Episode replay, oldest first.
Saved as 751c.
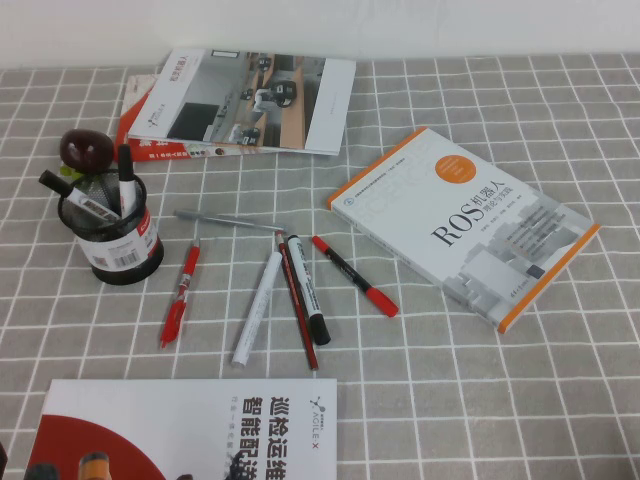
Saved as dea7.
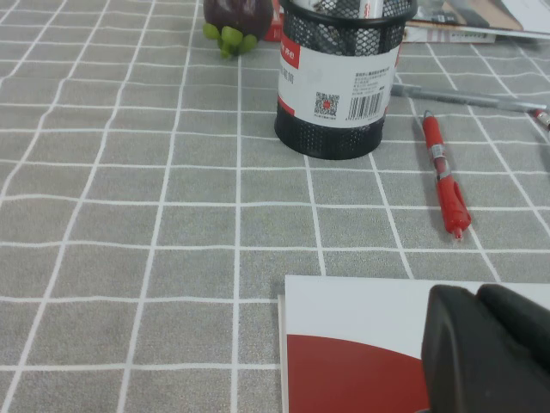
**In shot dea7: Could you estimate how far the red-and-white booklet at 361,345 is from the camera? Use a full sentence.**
The z-distance from the camera to the red-and-white booklet at 361,345 is 25 centimeters.

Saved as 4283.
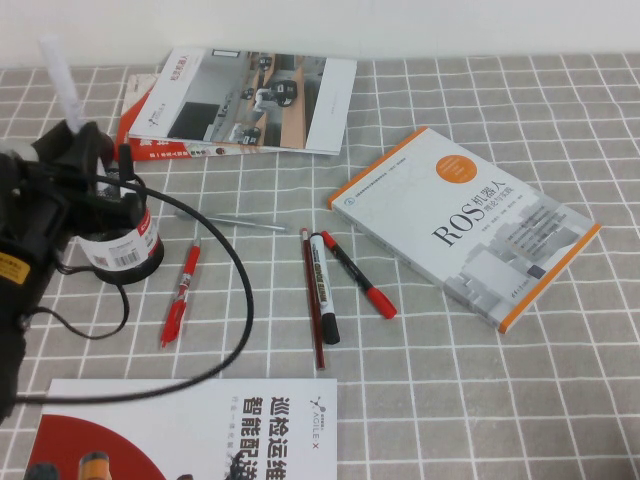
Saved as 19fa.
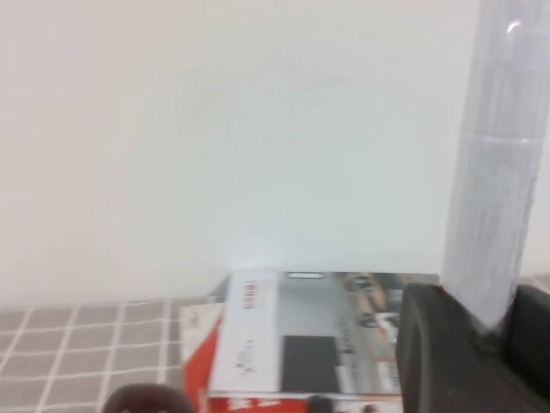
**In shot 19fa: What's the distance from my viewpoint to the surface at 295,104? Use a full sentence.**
Looking through the camera, the surface at 295,104 is about 50 centimeters away.

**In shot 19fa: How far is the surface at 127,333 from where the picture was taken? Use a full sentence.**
The surface at 127,333 has a depth from the camera of 54 centimeters.

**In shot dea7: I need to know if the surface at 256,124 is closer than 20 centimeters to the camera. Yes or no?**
No.

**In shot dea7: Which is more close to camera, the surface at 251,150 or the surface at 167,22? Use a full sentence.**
Measured from the camera, the closer of the surface at 251,150 and the surface at 167,22 is the surface at 251,150.

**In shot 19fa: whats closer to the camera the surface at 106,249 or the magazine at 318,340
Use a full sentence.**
Comparing how far the surface at 106,249 and the magazine at 318,340 are from the camera, the nearer is the magazine at 318,340.

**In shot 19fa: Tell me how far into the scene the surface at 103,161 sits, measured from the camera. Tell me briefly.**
The surface at 103,161 is at a depth of 51 centimeters.

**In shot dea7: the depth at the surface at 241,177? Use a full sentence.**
Measured from the camera, the surface at 241,177 is 35 centimeters away.

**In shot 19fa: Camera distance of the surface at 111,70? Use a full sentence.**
The distance between the lens and the surface at 111,70 is 48 centimeters.

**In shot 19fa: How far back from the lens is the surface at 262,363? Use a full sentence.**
In camera coordinates, the surface at 262,363 has a depth of 43 centimeters.

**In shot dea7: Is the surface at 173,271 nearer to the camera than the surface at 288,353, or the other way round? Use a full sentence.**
Between the surface at 288,353 and the surface at 173,271, the one closer to the camera is the surface at 288,353.

